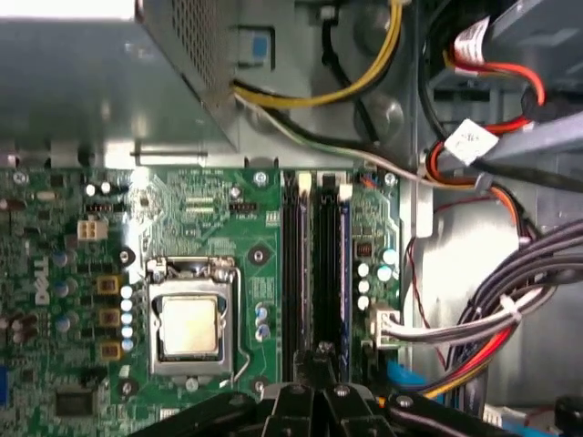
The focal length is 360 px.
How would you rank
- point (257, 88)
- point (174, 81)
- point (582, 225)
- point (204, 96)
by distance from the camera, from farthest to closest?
point (257, 88), point (582, 225), point (204, 96), point (174, 81)

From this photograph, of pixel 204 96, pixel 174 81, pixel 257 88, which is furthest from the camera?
pixel 257 88

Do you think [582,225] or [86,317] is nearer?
[582,225]

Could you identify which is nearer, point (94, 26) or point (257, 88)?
point (94, 26)

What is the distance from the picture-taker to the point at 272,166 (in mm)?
211

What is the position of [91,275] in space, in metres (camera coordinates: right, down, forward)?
(-0.112, 0.029, 0.201)

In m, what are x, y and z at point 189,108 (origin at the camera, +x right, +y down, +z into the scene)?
(-0.033, -0.037, 0.117)

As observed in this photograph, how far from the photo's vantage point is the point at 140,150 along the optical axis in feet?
0.649

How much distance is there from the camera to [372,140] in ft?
0.698

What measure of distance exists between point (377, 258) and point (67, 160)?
0.185 metres

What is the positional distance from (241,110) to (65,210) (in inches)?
4.50

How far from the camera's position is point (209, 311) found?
199 millimetres

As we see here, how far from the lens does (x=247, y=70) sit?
212mm

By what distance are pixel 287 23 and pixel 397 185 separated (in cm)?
11.5

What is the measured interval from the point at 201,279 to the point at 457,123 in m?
0.173

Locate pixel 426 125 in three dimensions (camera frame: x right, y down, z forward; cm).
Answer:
(8.0, -5.8, 21.1)

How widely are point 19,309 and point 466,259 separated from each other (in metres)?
0.266

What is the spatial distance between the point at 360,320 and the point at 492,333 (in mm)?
67

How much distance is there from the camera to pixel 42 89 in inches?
3.79

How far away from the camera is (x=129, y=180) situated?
201mm

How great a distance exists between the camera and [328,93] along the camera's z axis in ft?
0.700

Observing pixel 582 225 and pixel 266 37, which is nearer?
pixel 582 225

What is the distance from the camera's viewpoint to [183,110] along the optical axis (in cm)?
11.8
